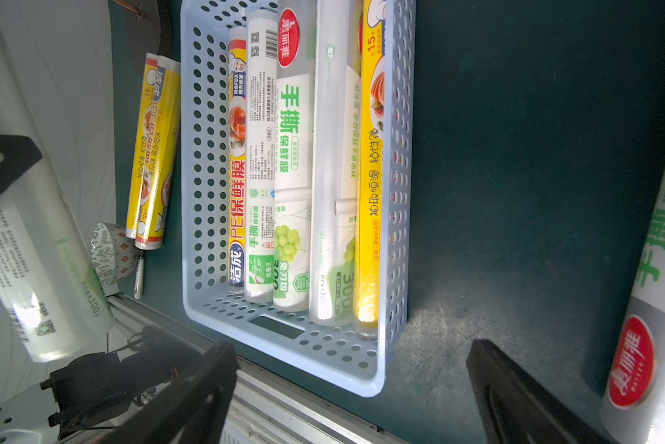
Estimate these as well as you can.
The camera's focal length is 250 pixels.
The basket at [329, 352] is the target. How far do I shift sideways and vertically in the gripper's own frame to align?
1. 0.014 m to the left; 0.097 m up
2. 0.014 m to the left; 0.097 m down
2.

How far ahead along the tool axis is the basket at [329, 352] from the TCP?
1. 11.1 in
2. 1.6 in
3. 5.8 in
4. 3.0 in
4.

